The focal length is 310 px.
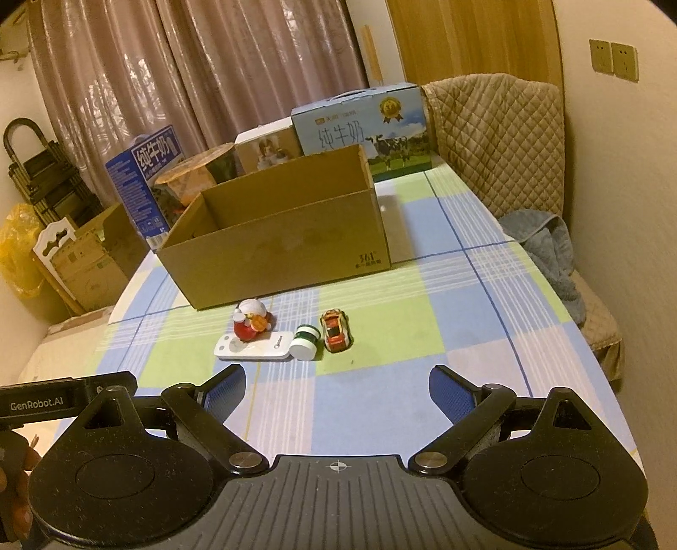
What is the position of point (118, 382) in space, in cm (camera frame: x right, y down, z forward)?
(-14.7, 6.0, 16.7)

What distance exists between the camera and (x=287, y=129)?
57.5cm

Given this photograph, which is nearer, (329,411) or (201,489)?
(201,489)

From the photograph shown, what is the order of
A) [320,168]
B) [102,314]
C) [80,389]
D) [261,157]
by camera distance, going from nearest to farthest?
[80,389] → [320,168] → [261,157] → [102,314]

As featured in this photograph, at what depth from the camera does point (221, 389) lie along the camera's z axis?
9.9cm

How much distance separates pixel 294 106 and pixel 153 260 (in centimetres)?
110.0

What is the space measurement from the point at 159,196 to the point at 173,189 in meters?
0.075

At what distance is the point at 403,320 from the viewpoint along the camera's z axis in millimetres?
373

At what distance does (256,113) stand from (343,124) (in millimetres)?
1114

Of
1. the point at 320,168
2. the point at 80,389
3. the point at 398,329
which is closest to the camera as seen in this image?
the point at 80,389

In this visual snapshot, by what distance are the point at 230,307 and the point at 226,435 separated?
1.451ft

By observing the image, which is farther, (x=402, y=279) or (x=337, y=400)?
(x=402, y=279)

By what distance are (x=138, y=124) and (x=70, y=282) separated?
928 millimetres

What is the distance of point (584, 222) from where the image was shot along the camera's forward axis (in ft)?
2.393

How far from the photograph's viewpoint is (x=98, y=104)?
45.73 inches

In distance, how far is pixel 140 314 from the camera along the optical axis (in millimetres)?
540

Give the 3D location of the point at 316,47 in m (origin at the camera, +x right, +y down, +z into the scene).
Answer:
(-0.106, -1.161, 1.164)

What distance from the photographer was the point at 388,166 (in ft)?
2.128

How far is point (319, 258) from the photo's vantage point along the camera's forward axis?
0.430m

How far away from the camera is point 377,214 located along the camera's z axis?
1.270ft

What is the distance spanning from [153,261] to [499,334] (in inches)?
29.64

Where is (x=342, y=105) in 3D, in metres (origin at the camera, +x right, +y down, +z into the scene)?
(0.007, -0.369, 0.548)

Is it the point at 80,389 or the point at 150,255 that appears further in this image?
the point at 150,255
